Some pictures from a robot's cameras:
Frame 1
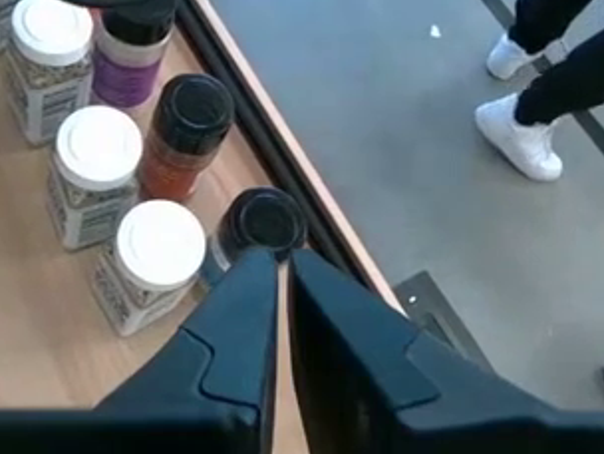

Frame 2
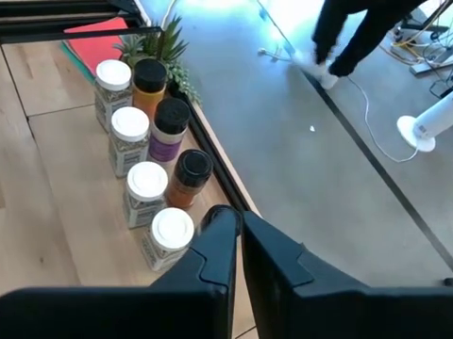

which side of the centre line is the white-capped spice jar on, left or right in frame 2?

left

